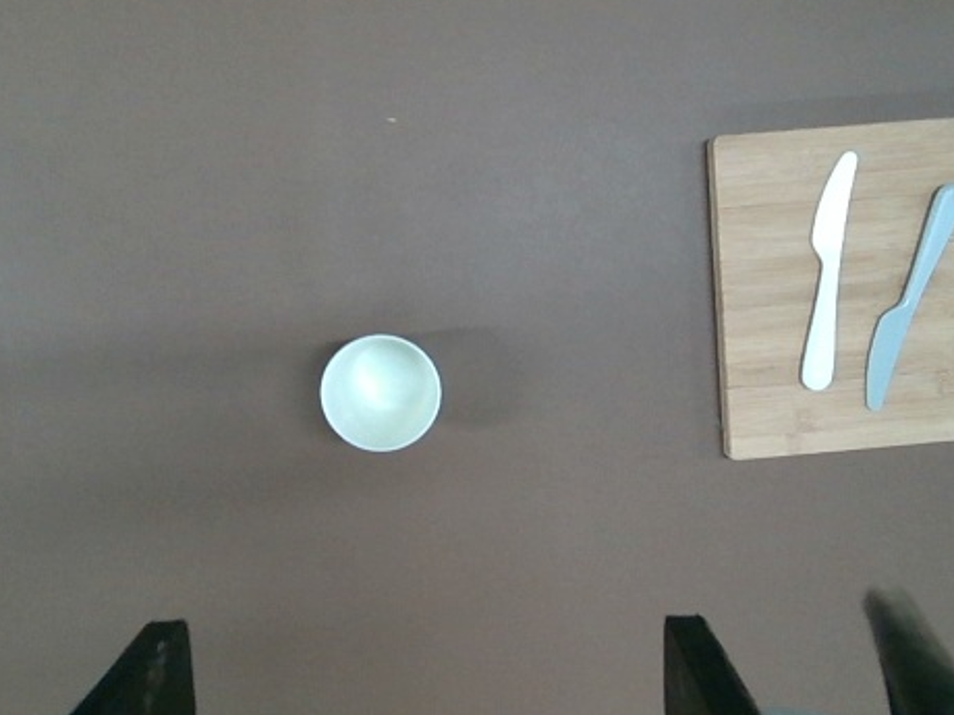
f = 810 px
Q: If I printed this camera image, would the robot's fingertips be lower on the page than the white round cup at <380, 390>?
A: Yes.
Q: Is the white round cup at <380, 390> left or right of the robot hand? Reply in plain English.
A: To reach the white round cup at <380, 390>, the hand has to go left.
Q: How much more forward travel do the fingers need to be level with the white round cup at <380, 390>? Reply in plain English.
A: For the fingertips to be even with the white round cup at <380, 390>, the arm must advance 43 centimetres.
